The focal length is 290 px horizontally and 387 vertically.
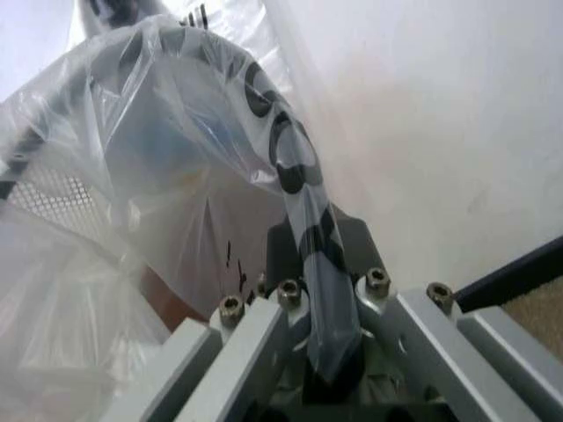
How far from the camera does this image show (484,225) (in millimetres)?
417

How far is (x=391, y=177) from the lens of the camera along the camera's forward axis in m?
0.393

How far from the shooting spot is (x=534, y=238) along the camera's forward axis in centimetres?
42.6

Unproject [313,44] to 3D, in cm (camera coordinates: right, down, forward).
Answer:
(4.2, -15.1, 34.1)

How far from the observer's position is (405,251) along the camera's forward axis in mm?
429

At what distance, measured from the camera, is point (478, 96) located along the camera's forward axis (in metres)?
0.360

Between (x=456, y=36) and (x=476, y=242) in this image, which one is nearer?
(x=456, y=36)

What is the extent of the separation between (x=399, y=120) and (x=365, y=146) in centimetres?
4.9

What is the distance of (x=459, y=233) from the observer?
421mm

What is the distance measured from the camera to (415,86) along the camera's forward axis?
35.7cm

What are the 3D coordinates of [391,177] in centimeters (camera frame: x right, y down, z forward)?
(15.6, -3.7, 39.3)

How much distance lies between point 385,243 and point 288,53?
246 mm

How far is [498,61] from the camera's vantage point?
0.348 m

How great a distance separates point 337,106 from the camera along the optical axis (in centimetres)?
36.3

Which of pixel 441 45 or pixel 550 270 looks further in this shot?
pixel 550 270

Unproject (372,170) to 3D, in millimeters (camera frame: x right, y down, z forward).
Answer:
(128, -43, 390)

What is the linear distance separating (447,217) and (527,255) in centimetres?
14.4

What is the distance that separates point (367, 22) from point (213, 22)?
178 millimetres

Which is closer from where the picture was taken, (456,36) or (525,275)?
(456,36)

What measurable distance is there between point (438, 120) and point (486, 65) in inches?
2.74

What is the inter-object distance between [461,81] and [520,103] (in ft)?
0.277
